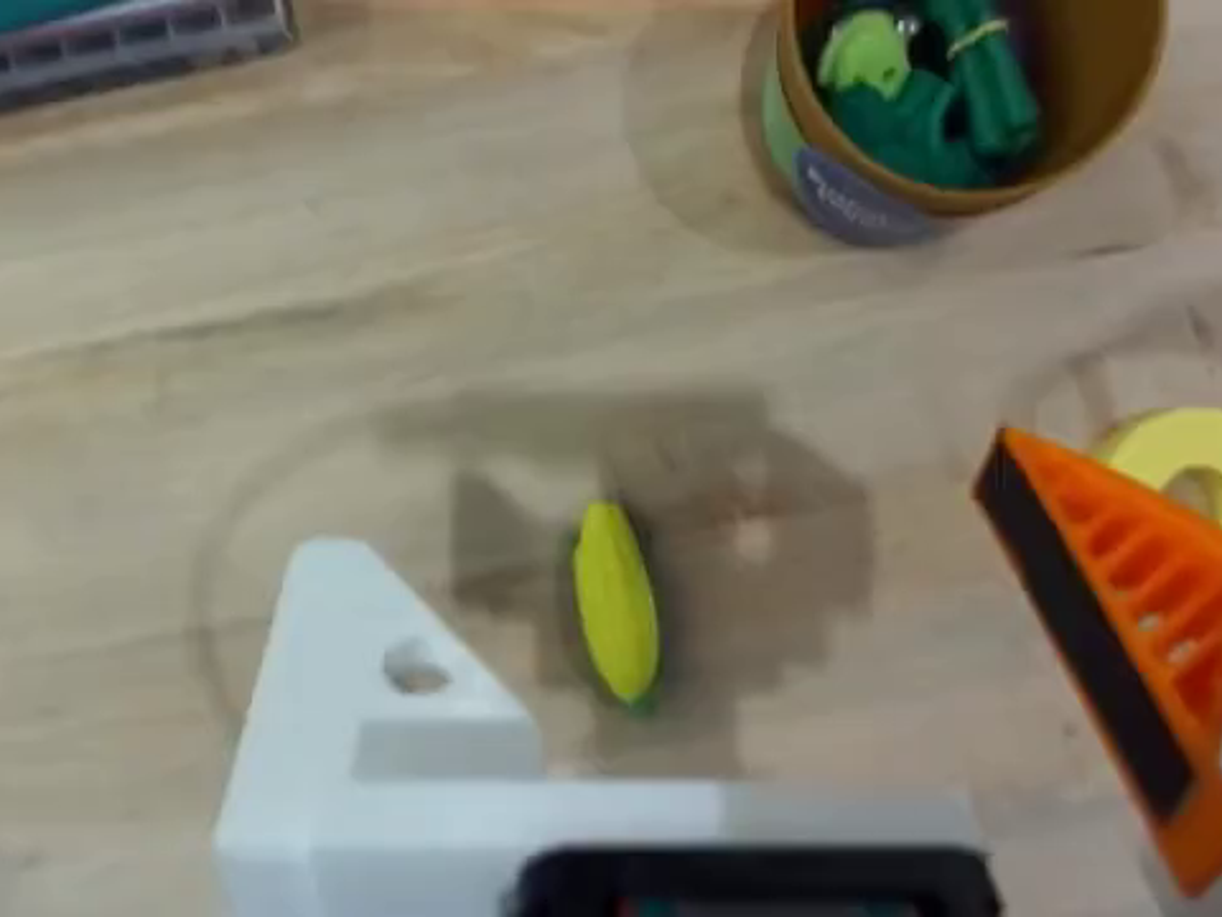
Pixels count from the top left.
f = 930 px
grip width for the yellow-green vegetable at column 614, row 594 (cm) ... 3.3
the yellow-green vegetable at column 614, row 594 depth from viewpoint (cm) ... 40.0
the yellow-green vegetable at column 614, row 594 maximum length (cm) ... 8.8
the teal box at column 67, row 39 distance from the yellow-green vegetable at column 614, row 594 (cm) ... 35.7
